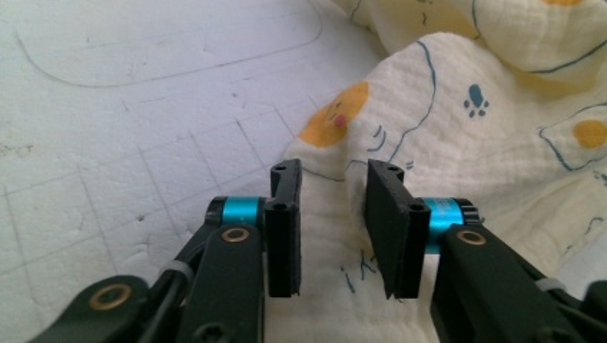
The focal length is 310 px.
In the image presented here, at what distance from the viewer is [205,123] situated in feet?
0.42

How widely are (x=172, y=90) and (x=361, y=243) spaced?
98 mm

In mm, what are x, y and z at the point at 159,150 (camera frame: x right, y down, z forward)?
(-54, -8, 116)

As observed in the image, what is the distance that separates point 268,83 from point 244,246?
0.10 metres

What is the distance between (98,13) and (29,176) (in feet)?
0.27

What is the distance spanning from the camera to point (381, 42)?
19.0 centimetres

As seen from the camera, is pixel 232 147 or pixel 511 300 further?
pixel 232 147

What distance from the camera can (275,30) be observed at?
0.17 meters

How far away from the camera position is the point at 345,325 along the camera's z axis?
0.295 feet

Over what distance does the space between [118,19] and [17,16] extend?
36 mm

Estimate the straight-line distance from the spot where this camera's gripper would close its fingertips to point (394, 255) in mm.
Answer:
44

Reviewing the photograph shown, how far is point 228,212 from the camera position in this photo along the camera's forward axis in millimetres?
78

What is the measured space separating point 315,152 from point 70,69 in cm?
10.3

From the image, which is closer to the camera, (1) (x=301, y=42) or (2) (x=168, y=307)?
(2) (x=168, y=307)

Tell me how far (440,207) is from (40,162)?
4.90 inches

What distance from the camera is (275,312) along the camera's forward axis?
88mm

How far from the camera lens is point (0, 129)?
104 mm

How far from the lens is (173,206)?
4.23 inches

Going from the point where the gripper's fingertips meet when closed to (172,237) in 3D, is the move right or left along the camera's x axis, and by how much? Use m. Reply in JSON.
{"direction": "left", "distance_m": 0.053}

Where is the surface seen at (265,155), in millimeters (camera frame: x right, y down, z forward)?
(-16, -7, 128)

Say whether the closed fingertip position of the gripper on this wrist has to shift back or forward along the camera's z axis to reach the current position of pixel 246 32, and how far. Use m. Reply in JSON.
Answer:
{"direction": "forward", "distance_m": 0.047}

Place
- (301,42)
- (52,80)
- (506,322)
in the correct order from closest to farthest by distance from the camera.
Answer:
1. (506,322)
2. (52,80)
3. (301,42)

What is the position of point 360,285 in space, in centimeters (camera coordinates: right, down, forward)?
(1.7, 3.5, 9.4)

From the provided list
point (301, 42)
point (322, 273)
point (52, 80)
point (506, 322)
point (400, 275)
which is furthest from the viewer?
point (301, 42)

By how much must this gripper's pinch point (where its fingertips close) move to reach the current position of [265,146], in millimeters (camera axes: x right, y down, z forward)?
(-25, -18, 17)

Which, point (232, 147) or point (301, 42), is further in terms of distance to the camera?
point (301, 42)

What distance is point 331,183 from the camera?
10.4cm
